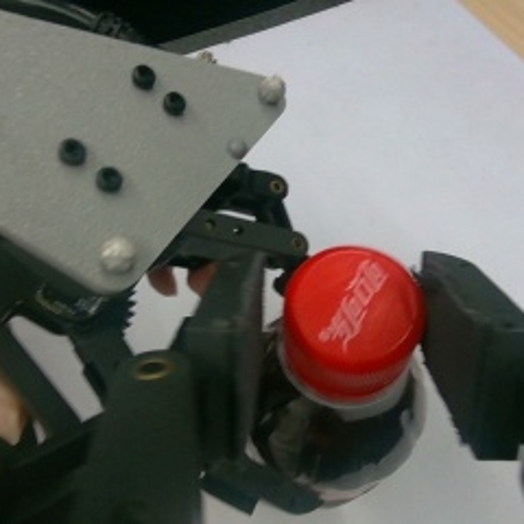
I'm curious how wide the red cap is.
31 mm

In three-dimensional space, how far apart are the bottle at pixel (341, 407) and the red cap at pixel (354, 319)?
27 mm

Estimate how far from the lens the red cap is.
101 mm

